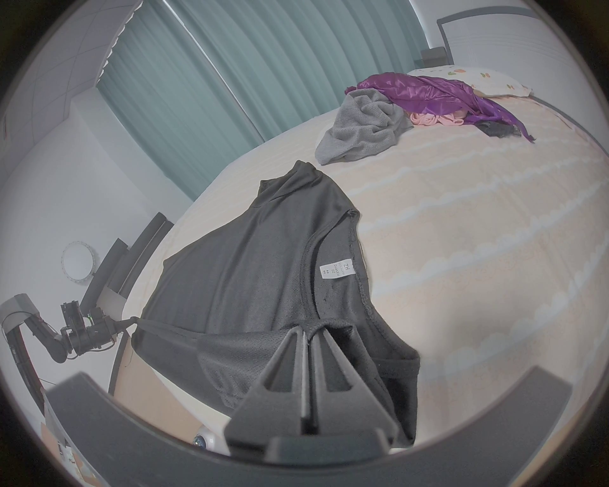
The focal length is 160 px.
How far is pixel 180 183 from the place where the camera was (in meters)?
1.999

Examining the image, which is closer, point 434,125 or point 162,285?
point 434,125

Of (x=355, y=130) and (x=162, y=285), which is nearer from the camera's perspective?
(x=355, y=130)

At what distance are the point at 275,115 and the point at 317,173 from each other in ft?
4.727

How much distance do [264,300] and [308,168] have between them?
247 millimetres

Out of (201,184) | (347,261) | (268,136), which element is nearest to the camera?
(347,261)

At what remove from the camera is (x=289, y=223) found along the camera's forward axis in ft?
0.849

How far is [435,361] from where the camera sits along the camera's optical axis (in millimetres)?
81

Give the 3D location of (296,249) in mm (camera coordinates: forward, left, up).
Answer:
(212, 10, -7)

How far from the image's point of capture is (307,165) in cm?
30.6

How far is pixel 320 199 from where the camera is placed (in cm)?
25.5

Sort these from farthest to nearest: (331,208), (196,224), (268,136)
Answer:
(268,136)
(196,224)
(331,208)

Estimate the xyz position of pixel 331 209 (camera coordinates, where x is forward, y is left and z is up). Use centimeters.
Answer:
(23.0, -4.0, 4.9)

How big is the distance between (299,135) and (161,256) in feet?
2.771

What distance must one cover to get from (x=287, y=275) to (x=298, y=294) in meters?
0.034

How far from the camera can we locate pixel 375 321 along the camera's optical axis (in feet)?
0.381

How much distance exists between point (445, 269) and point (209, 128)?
6.916ft

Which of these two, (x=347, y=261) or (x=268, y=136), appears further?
(x=268, y=136)

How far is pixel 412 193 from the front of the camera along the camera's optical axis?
183 millimetres

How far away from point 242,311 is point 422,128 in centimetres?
49.8

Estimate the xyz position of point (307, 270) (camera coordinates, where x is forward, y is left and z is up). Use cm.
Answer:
(17.8, -0.4, -3.0)

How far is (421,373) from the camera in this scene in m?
0.081

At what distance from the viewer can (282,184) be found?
1.091 feet
